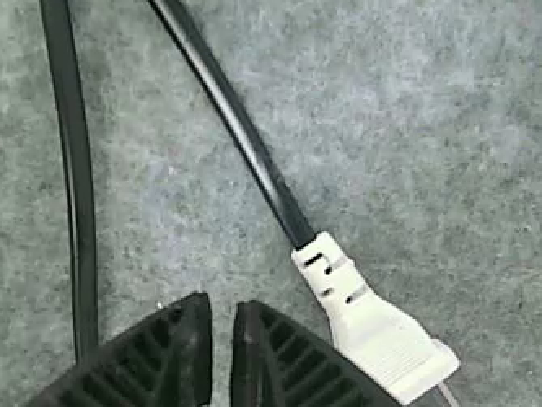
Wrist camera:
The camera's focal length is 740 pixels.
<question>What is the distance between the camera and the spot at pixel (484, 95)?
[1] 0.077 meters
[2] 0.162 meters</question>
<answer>2</answer>
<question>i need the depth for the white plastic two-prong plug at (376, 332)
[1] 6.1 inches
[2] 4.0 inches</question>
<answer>1</answer>
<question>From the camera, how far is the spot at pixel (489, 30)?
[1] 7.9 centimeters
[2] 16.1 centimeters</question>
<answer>2</answer>
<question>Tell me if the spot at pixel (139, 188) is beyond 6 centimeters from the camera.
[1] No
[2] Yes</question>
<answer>2</answer>
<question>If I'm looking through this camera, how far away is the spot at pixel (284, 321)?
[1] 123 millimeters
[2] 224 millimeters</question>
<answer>1</answer>
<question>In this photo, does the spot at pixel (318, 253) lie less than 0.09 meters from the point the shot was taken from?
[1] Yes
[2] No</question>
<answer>2</answer>
